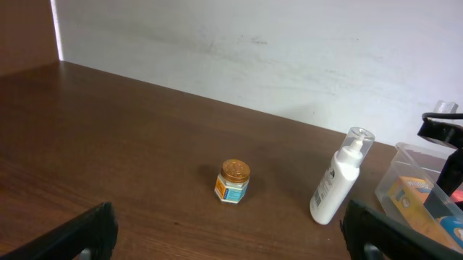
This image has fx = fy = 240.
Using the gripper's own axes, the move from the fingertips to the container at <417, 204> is 244 millimeters right, 151 millimeters down and 162 millimeters forward.
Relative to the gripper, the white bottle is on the right.
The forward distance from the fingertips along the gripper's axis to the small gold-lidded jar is 172 millimeters.
